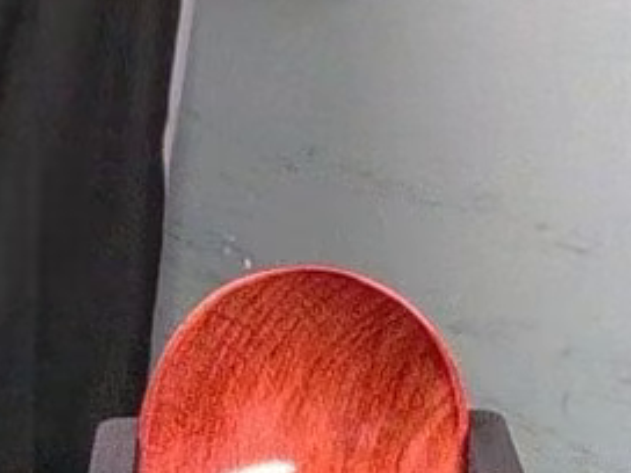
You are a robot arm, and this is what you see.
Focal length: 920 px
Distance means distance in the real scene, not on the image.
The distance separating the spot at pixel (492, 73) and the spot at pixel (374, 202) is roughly 146 mm.
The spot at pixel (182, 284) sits 905 mm from the camera.
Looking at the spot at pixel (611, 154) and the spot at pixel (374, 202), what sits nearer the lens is the spot at pixel (611, 154).
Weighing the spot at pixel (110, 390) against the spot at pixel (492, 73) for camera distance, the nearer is the spot at pixel (492, 73).
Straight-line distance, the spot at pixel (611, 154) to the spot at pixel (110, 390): 524 mm.
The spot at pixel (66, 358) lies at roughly 900 mm from the camera.
